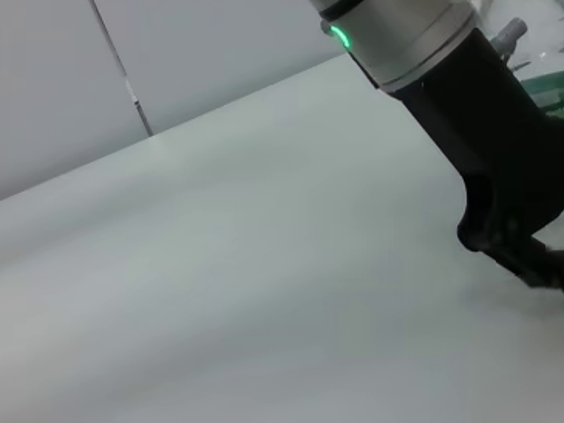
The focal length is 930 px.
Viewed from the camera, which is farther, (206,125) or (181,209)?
(206,125)

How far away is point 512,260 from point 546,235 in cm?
11.3

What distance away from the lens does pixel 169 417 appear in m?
0.529

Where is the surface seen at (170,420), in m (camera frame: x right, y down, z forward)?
(-0.062, 0.117, 0.528)

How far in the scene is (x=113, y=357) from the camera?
23.69 inches

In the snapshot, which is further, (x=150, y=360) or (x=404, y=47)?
(x=150, y=360)

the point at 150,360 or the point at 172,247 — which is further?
the point at 172,247

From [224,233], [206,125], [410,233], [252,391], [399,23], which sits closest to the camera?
[399,23]

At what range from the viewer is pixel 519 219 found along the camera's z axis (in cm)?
44.3

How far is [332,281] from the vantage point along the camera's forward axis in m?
0.595

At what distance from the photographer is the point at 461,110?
1.366 ft

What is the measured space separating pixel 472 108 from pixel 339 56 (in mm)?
550

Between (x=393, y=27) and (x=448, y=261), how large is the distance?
21.4cm

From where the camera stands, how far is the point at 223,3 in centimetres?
90.1

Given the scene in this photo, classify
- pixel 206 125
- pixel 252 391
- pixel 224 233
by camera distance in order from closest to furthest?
pixel 252 391 < pixel 224 233 < pixel 206 125

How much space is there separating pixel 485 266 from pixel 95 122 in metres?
0.482

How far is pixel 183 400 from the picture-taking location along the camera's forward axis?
54.0 cm

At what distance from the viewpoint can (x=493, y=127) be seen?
16.63 inches

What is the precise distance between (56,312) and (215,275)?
4.70 inches

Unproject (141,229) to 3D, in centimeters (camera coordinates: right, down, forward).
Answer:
(-11.1, 1.4, 75.0)

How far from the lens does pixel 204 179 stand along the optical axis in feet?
2.607

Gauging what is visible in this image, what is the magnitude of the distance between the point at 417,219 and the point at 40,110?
0.424 meters

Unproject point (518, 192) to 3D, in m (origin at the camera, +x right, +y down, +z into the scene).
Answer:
(0.112, -0.009, 0.437)
